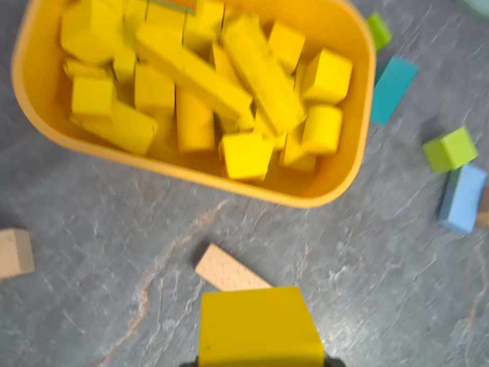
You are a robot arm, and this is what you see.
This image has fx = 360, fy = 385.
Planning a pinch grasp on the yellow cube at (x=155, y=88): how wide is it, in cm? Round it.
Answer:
3 centimeters
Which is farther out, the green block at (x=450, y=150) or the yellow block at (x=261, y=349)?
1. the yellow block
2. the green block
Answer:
2. the green block
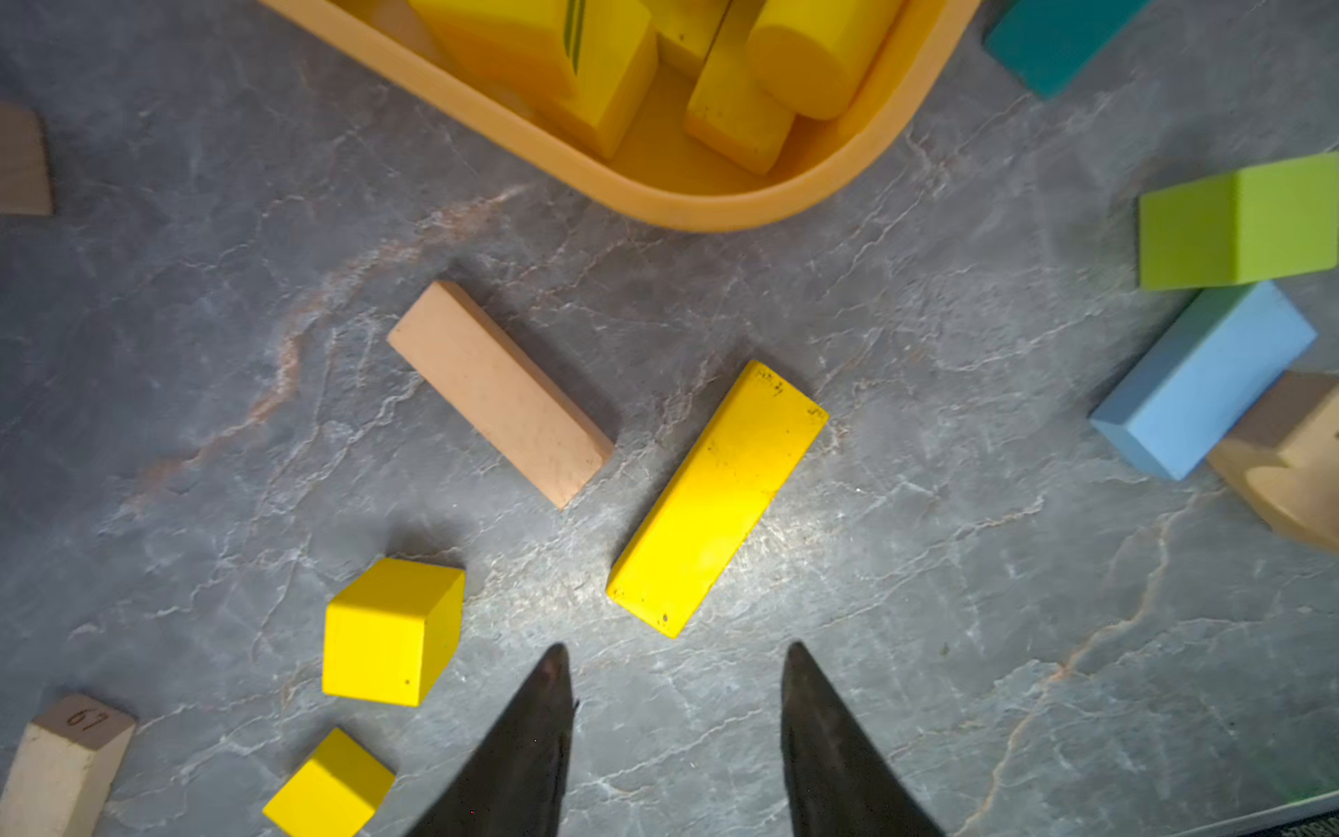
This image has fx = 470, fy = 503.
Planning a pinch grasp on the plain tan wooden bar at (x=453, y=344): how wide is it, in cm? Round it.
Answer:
3 centimeters
